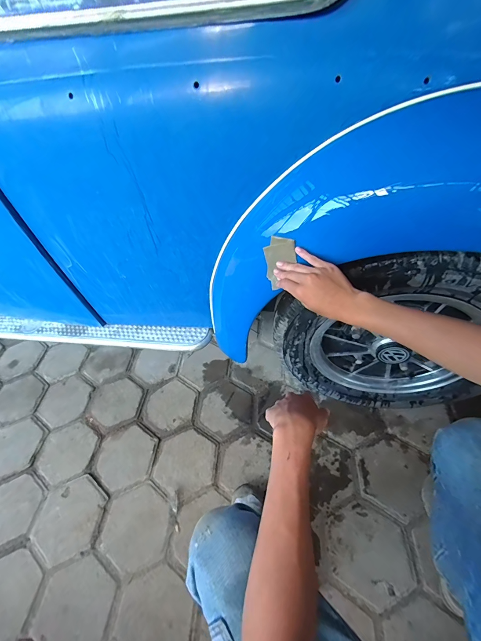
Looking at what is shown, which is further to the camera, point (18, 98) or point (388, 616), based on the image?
point (388, 616)

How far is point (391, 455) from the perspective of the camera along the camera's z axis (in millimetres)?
832

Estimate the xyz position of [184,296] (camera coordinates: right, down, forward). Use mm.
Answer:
(-149, -64, 780)

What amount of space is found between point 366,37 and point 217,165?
10.51 inches

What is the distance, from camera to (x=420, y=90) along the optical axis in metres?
0.439

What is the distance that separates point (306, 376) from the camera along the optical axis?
86.4cm

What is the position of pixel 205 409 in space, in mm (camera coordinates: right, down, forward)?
(-119, 309, 1008)

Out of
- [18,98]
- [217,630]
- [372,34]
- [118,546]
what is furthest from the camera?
[118,546]

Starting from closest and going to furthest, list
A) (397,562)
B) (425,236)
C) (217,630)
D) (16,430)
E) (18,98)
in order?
(217,630) → (18,98) → (425,236) → (397,562) → (16,430)

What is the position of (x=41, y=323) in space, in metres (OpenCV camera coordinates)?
(-0.692, 0.011, 1.012)

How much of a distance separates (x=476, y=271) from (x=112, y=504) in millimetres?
1056

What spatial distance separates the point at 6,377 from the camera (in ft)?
3.801

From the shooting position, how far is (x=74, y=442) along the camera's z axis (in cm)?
97.4

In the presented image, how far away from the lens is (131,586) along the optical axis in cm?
72.5

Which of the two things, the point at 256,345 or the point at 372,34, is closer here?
the point at 372,34

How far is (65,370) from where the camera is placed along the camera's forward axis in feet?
3.837

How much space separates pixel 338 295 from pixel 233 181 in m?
0.282

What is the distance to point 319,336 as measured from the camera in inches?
29.38

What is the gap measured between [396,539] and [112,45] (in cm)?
113.9

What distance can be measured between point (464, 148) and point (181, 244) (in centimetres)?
59.1

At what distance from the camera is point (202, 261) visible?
26.29 inches

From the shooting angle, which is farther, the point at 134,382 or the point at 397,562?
the point at 134,382

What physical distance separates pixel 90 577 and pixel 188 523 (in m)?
0.262
